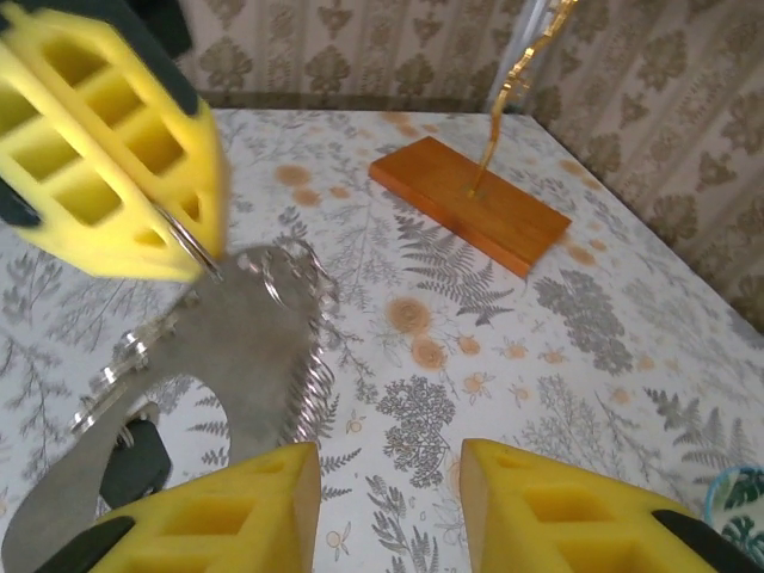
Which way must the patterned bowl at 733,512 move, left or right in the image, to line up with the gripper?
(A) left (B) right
A
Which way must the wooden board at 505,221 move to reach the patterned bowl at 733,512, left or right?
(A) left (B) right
B
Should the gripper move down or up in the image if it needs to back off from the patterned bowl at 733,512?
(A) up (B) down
A
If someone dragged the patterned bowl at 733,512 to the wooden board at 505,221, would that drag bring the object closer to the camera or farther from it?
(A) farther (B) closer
A
